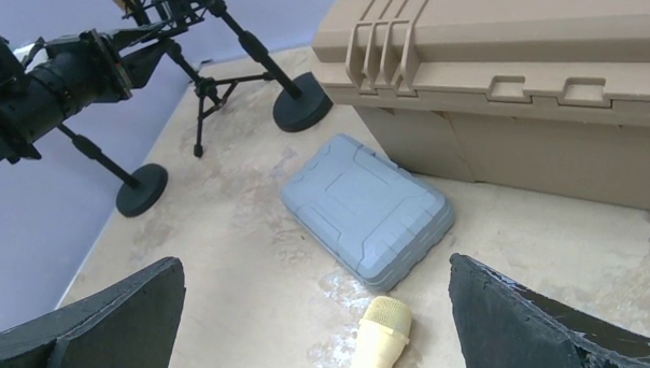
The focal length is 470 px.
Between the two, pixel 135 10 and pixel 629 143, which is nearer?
pixel 629 143

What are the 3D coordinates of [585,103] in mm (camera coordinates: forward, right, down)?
(301, 166, -51)

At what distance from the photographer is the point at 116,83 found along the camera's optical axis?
507mm

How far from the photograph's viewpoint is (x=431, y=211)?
1.527 feet

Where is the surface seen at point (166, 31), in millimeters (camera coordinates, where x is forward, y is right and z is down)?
(536, -180, -173)

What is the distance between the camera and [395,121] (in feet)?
1.54

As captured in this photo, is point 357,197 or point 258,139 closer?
point 357,197

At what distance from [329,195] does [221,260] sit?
0.651 ft

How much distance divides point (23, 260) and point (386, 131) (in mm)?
666

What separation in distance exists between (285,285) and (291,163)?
19.8 cm

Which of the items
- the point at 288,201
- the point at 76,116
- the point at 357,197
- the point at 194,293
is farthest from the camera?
the point at 76,116

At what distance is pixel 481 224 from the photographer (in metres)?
0.48

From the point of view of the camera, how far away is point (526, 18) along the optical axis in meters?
0.31

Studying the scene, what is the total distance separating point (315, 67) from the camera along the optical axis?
449 mm

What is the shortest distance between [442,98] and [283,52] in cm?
57.0

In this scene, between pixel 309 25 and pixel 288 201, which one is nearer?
pixel 288 201

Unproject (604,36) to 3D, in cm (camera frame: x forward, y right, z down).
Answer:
(28.3, 16.6, -8.8)

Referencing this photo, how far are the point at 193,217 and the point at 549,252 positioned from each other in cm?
50.4

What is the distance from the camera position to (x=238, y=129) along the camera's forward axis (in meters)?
0.80

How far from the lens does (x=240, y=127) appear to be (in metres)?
0.80

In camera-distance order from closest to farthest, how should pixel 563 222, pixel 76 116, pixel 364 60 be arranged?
1. pixel 364 60
2. pixel 563 222
3. pixel 76 116

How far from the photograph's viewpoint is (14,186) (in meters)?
0.76

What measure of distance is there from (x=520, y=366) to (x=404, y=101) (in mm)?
321
